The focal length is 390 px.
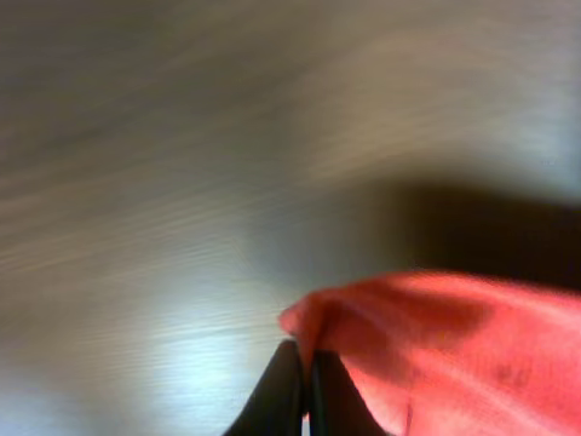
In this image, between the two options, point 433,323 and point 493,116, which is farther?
point 433,323

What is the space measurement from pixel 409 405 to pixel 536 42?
115 mm

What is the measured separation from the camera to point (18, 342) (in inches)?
7.41

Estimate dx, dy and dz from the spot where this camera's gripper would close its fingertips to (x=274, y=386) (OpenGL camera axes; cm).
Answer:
(-0.6, 0.5, 2.6)

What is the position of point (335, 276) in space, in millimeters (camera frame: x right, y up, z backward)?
(15, -19, -128)

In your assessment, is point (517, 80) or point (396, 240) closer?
point (517, 80)

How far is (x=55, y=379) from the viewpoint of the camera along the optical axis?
0.628ft

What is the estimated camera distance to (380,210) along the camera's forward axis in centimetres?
11.5

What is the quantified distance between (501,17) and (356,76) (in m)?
0.036

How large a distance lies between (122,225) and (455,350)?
0.121m

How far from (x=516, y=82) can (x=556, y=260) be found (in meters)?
0.050

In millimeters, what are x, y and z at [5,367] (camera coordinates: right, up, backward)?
(-142, -74, -199)

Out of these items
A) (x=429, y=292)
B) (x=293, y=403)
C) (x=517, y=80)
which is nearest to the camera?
(x=293, y=403)

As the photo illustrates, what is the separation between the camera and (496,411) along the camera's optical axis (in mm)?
124

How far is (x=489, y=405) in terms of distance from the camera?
12.3 cm

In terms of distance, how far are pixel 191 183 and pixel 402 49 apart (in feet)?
0.247

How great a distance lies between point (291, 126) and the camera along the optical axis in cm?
11.4

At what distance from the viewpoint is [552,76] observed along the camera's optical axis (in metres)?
0.091

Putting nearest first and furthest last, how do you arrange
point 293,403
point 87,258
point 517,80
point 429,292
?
point 293,403 → point 517,80 → point 429,292 → point 87,258

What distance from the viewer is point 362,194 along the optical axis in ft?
0.378

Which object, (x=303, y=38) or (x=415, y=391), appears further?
(x=415, y=391)

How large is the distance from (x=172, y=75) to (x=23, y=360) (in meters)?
0.163

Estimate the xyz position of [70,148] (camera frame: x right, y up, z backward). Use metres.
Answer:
(-0.076, 0.024, -0.139)

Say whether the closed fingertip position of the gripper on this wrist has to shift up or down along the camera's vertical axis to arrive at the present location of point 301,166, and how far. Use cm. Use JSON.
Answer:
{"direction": "up", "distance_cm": 5.0}

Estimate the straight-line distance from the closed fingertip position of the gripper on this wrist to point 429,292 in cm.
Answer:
4.5

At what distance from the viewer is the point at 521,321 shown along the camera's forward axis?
0.363 ft

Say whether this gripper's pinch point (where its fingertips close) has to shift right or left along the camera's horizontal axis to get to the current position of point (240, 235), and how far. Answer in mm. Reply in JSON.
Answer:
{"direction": "left", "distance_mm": 20}
